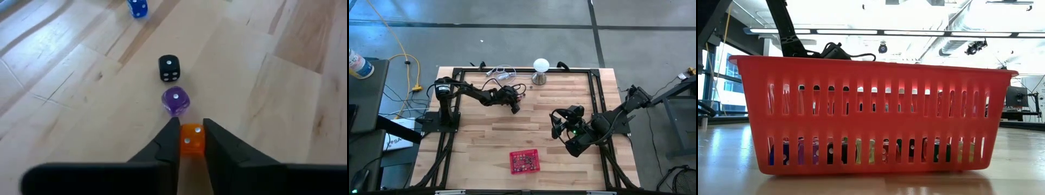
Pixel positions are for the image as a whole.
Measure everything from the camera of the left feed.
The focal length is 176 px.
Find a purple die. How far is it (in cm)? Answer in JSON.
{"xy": [176, 101], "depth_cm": 9.9}
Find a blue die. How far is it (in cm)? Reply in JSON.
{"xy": [138, 8], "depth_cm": 13.7}
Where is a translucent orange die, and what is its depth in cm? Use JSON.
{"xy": [191, 141], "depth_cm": 9.2}
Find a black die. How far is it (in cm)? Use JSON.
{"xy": [169, 68], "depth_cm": 11.0}
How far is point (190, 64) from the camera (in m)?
0.12
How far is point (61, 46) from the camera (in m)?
0.12
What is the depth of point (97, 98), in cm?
10.9
